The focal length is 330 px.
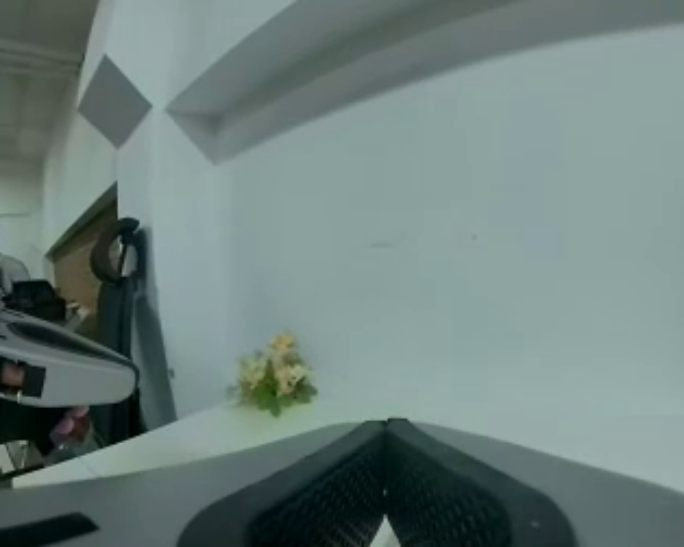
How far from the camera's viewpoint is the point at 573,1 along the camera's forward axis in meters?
0.33

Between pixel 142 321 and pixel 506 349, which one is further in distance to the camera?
pixel 142 321

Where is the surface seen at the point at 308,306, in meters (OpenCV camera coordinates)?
(-0.076, 0.073, 0.736)

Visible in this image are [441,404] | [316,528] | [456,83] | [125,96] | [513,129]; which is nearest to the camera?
[316,528]

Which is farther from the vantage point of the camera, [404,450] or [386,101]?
[386,101]

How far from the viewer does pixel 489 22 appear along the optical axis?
41.9 cm

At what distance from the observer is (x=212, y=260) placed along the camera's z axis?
3.139 feet

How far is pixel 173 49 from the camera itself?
78.8cm

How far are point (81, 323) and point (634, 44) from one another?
1950 millimetres

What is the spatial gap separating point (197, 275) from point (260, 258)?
0.745 feet

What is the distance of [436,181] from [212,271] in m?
0.71

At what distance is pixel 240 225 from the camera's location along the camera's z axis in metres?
0.88

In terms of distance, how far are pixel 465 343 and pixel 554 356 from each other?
0.469 feet

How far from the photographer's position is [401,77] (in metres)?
0.53

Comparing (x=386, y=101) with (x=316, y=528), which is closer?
(x=316, y=528)

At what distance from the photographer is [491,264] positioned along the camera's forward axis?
1.546 ft

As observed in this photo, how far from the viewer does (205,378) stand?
0.92 m

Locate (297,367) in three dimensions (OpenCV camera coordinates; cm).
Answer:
(-8.8, 18.1, 63.1)

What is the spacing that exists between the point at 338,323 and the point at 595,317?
1.548 feet

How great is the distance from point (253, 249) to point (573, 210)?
719 mm

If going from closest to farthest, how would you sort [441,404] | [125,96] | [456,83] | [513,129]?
[513,129], [456,83], [441,404], [125,96]

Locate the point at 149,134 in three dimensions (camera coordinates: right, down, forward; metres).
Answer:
(-0.547, -0.382, 0.830)

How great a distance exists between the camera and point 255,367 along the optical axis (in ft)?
2.03
